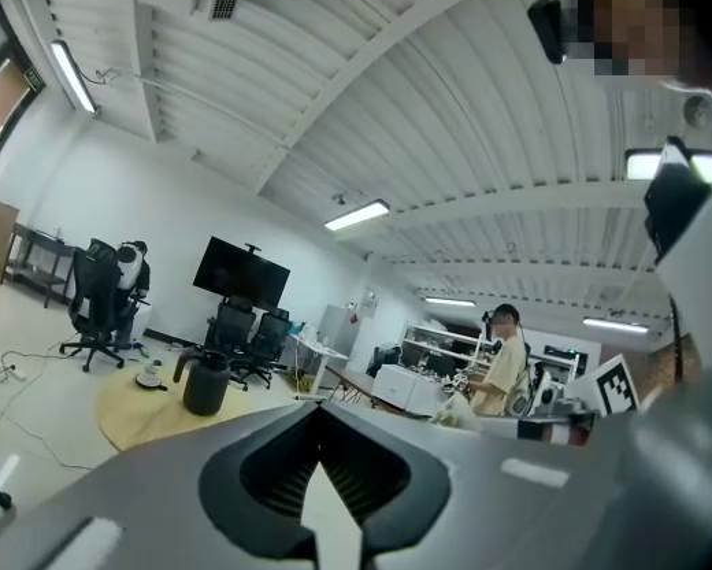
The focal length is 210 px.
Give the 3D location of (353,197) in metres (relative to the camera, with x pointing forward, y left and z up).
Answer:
(2.695, 0.009, 1.162)

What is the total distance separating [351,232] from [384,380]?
2.819 m

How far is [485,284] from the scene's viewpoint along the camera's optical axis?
409.0cm

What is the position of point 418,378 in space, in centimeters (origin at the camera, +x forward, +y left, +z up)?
(137.9, -45.9, -65.8)

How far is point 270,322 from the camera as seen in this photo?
3.017m

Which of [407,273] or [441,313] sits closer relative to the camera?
[407,273]

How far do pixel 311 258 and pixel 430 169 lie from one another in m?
2.487

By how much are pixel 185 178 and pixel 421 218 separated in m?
3.493

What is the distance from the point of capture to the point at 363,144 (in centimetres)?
198.1

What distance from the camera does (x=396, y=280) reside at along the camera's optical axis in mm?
5087

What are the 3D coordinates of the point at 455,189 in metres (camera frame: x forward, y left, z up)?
(2.184, -1.122, 1.069)

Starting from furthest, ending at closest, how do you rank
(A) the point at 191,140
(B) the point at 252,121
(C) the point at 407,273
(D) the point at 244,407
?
(C) the point at 407,273 → (A) the point at 191,140 → (B) the point at 252,121 → (D) the point at 244,407

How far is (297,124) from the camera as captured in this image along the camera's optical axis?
169.9 cm

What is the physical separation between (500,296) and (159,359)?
621.7 cm

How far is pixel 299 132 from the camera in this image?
1779 mm

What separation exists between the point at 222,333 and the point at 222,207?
199.0 centimetres

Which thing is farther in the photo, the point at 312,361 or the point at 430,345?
the point at 430,345

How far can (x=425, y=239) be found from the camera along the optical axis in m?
3.381

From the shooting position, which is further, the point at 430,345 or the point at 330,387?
the point at 430,345

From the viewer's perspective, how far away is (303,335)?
293.3cm

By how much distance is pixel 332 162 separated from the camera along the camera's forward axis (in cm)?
234.8

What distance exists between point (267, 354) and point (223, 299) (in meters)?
1.008

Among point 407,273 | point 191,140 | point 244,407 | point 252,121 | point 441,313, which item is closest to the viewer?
point 244,407
